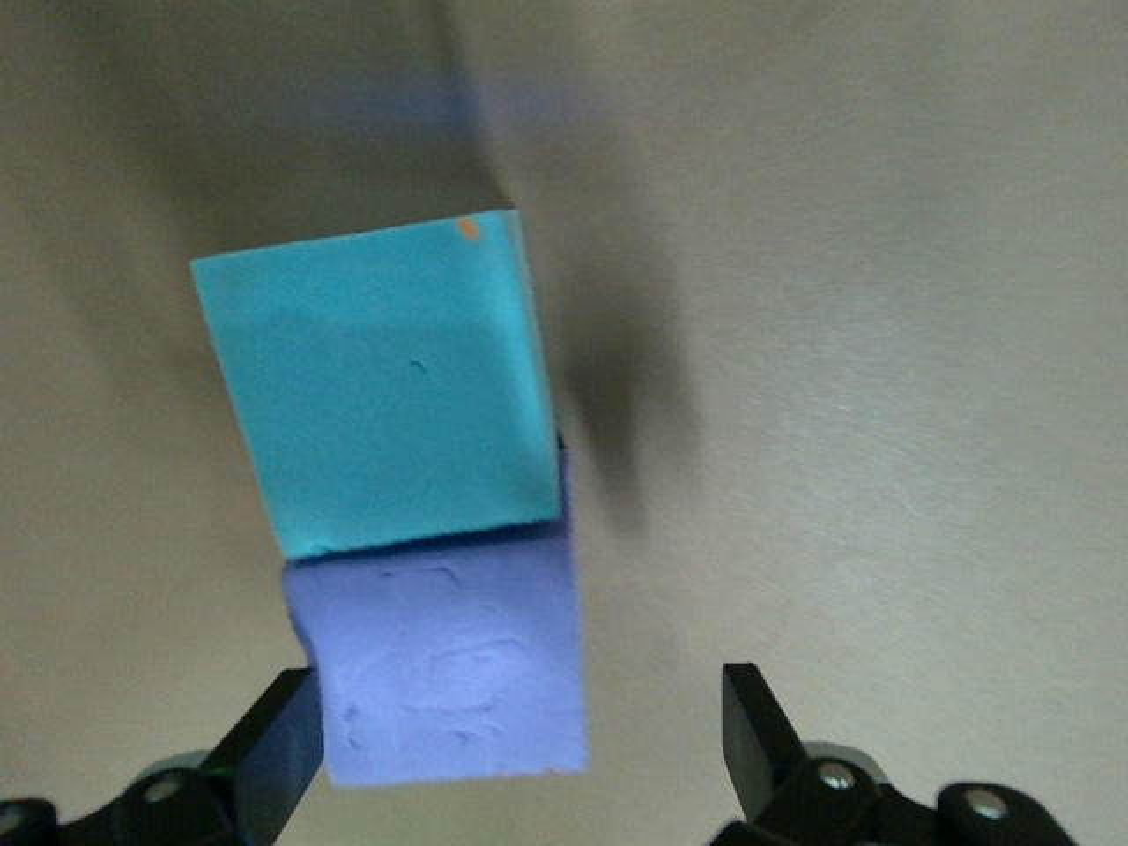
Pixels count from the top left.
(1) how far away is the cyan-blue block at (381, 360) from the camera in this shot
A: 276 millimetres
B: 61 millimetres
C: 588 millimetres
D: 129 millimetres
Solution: D
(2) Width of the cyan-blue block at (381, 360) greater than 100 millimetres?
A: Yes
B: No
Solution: B
